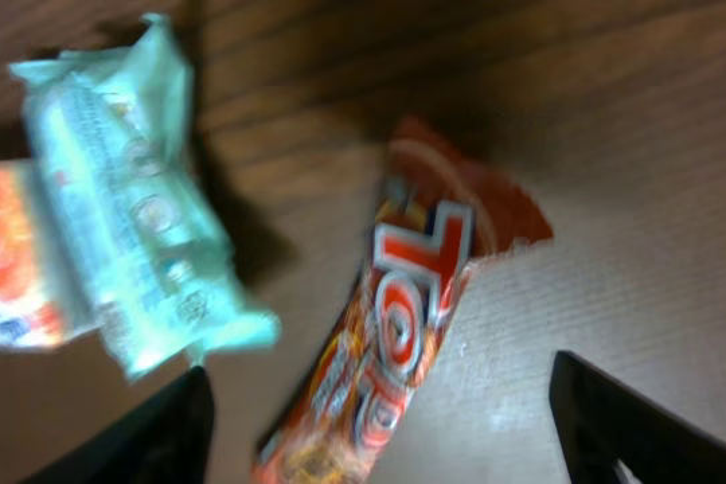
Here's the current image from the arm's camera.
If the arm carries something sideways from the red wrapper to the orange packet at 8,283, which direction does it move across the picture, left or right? left
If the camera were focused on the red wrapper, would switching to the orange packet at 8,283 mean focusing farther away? yes
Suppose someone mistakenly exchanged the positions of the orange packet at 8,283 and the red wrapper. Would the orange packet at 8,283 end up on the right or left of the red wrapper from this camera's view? right
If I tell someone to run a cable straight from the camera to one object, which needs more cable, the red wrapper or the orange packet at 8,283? the orange packet
